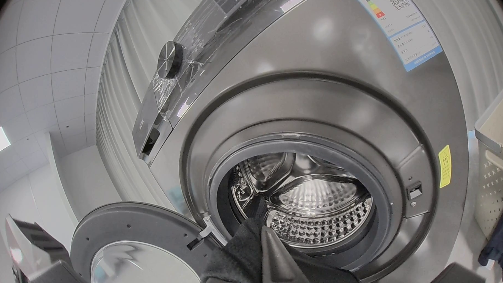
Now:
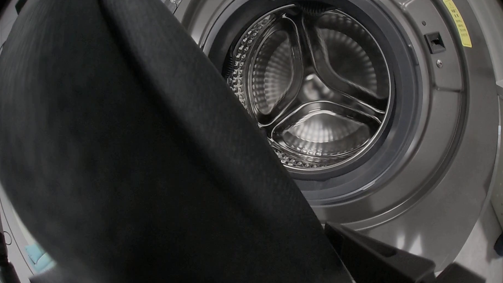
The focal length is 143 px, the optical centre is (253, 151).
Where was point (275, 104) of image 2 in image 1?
[269, 174]
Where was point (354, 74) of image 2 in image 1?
hidden
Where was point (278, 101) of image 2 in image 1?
[272, 172]
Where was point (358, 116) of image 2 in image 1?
[345, 180]
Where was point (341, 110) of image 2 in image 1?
[330, 178]
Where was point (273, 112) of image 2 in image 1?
[268, 180]
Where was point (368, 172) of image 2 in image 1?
[352, 263]
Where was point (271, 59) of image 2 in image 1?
hidden
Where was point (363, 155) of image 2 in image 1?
[351, 240]
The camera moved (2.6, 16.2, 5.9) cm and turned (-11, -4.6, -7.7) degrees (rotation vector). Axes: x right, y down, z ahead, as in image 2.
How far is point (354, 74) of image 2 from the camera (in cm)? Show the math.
In image 1: hidden, so can't triangulate
Estimated depth ~ 31.8 cm
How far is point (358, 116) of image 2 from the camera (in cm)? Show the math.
In image 1: (345, 180)
Lens distortion: too large to triangulate
Estimated depth ~ 35.7 cm
